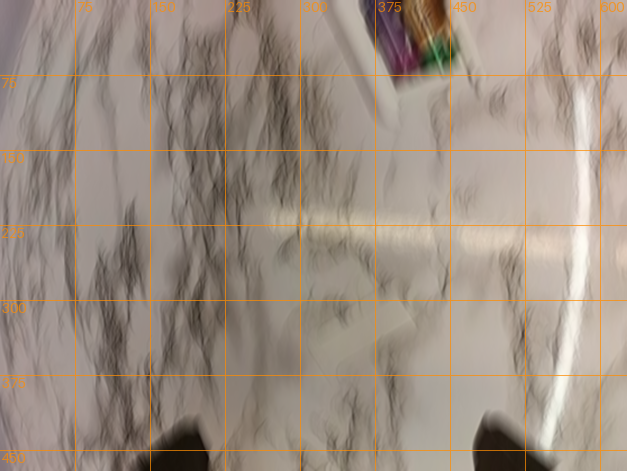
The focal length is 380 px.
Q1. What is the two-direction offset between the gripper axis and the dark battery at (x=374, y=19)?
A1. That's 0.9 cm to the right and 10.7 cm up.

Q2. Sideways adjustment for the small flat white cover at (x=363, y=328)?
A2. It comes to 1.4 cm to the right.

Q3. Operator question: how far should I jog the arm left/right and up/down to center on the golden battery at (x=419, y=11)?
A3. Jog 2.1 cm to the right and 11.0 cm up.

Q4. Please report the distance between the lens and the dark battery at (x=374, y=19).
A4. The dark battery at (x=374, y=19) sits about 8.7 cm away.

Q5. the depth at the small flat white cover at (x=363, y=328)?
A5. That's 21.0 cm.

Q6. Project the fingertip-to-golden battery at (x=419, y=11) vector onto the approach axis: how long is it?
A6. It's 4.3 cm.

